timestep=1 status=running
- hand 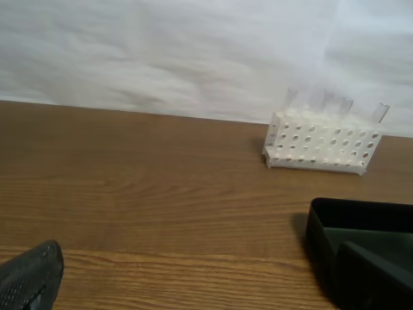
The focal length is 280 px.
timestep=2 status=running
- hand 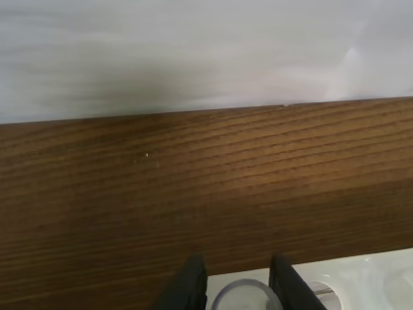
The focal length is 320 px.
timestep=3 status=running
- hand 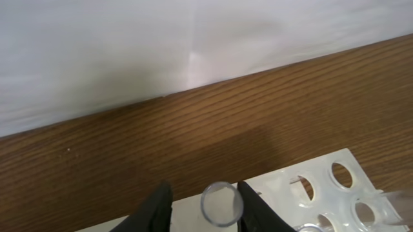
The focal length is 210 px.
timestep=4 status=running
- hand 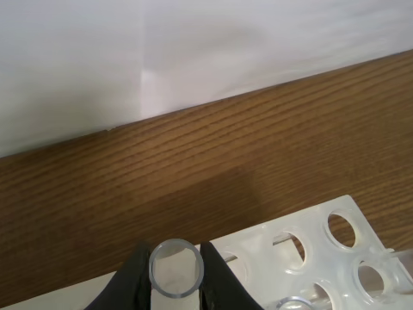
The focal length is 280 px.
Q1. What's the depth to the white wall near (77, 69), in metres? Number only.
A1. 0.188

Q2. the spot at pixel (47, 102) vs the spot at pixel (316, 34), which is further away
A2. spot at pixel (316, 34)

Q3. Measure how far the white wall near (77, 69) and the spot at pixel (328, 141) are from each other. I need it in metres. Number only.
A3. 0.244

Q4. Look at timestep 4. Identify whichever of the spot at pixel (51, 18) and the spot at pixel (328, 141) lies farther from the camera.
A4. spot at pixel (328, 141)

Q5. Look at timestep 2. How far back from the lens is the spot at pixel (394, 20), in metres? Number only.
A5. 0.202

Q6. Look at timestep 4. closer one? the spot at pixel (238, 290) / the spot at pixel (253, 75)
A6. spot at pixel (238, 290)

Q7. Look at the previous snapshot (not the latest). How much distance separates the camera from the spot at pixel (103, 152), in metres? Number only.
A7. 0.223

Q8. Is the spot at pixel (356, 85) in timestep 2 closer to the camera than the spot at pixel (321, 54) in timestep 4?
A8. Yes

